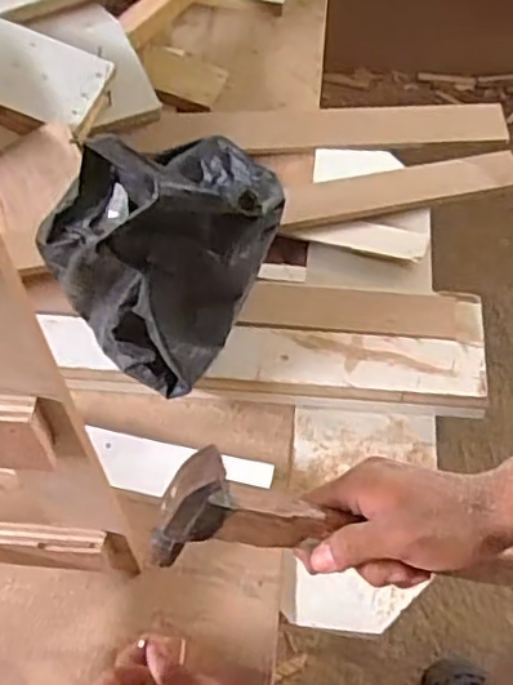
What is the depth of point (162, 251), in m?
0.509
